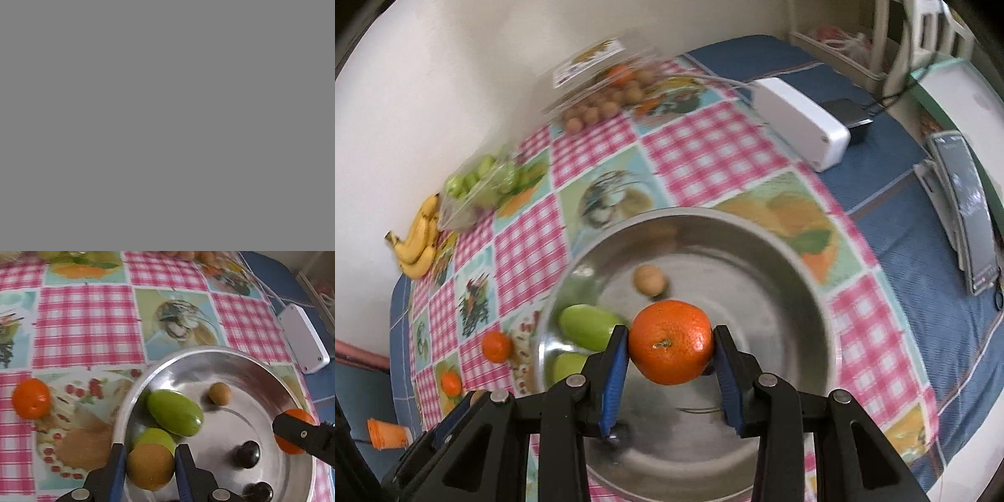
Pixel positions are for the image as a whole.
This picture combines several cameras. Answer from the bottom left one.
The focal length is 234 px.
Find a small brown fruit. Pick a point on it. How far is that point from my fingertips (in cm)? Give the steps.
Where the fingertips would meet: at (147, 448), depth ≈ 13.1 cm
Small brown fruit: at (220, 393), depth ≈ 23.4 cm
Ahead = object depth - fingertip depth = 23.4 - 13.1 = 10.3 cm
Right of the fingertips ≈ 7.5 cm
Down from the fingertips ≈ -2.9 cm
Distance = sqrt(ahead^2 + right^2 + down^2) = sqrt(10.3^2 + 7.5^2 + (-2.9)^2) = 13.1 cm
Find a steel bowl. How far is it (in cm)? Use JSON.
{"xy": [248, 406], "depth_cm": 25.8}
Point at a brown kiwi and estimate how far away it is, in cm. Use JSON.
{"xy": [150, 466], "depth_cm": 10.9}
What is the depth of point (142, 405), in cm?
21.0
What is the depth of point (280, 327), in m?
0.343
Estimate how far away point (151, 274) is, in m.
0.312
